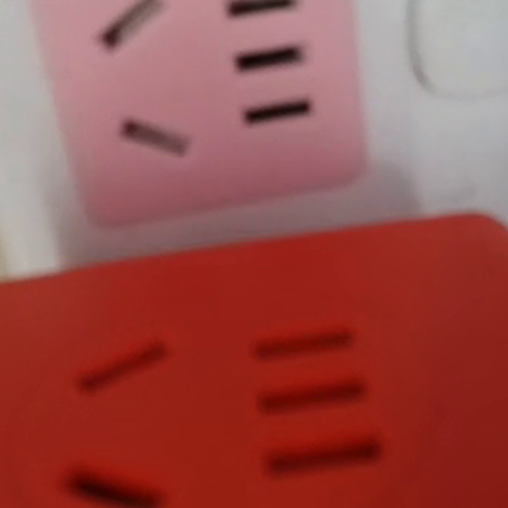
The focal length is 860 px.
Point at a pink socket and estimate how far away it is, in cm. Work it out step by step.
Position in the image: (200, 36)
Edges: (55, 90), (355, 35)
Span in pixels = sqrt((355 - 55)^2 + (90 - 35)^2) = 305 px
Real span: about 3.3 cm
Depth = focal length * real span / span in pixels = 860 * 3.3 / 305 = 9.3 cm
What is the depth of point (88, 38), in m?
0.087
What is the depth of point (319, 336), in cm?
6.6
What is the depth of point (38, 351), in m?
0.067
